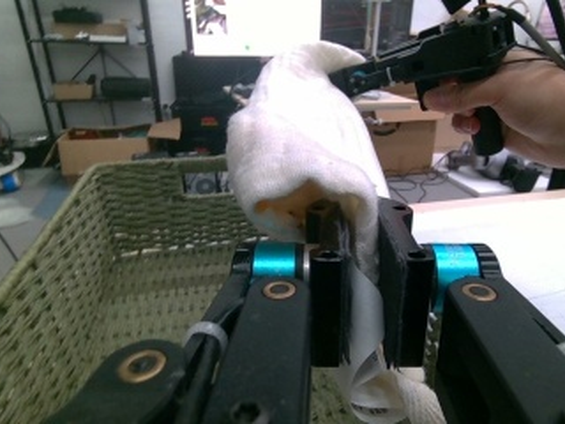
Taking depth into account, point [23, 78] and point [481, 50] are 3.362 m apart.
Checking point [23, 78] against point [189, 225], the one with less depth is point [189, 225].
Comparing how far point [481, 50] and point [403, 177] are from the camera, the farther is point [403, 177].
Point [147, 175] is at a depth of 0.445 m.
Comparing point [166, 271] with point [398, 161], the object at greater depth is point [398, 161].
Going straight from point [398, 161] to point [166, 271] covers 2.455 m.
